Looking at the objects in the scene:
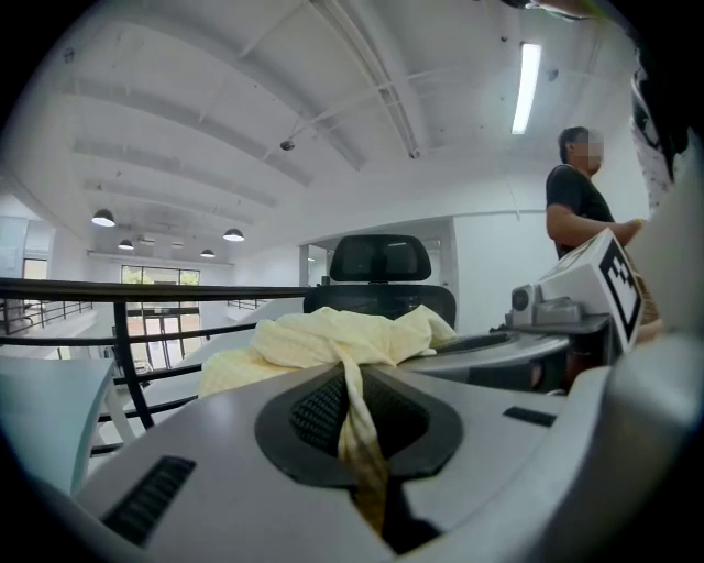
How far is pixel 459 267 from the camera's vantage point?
2321 millimetres

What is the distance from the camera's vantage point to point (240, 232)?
3.697 meters

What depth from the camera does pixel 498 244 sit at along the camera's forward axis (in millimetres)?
1997

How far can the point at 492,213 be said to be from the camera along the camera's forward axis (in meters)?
2.027

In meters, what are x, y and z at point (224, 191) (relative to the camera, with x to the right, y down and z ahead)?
(-3.313, -2.320, 3.422)

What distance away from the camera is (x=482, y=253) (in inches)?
84.09

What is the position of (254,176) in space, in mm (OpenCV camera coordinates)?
(-2337, -2518, 3299)

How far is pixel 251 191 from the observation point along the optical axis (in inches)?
150.46

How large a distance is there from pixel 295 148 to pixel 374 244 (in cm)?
349.2

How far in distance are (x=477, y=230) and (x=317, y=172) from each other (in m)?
3.596

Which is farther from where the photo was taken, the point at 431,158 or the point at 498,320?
the point at 431,158

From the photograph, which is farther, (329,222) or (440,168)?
(329,222)

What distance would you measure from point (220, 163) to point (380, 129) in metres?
3.388

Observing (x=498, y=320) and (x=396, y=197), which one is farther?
(x=396, y=197)

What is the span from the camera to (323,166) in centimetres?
332.0

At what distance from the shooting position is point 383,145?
2588mm

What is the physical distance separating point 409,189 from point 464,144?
1.370 meters
